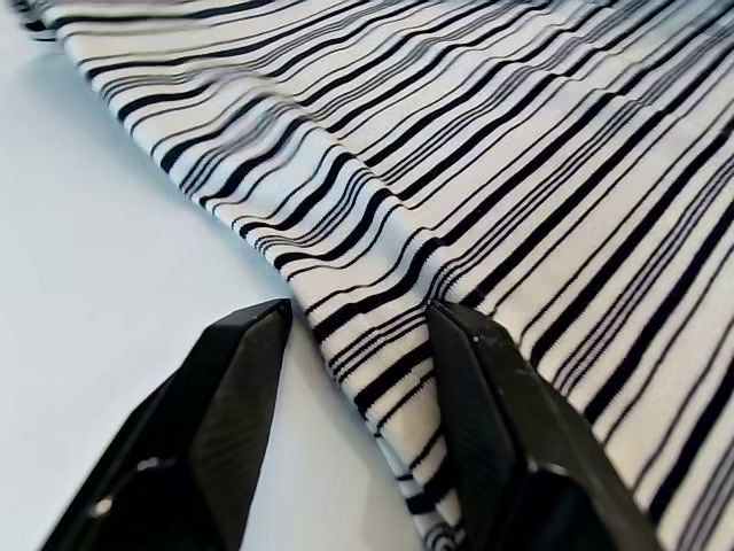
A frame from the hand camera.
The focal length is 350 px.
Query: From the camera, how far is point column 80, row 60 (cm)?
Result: Approximately 11.8 centimetres.
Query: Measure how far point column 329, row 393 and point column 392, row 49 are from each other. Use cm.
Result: Looks like 14.6 centimetres.
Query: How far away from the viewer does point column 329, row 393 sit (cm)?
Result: About 8.9 centimetres from the camera.
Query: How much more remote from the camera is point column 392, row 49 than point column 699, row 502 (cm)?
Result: 7.6 centimetres, approximately.
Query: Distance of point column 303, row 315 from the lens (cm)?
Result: About 9.8 centimetres from the camera.
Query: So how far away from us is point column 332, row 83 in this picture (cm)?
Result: I'd say 13.9 centimetres.
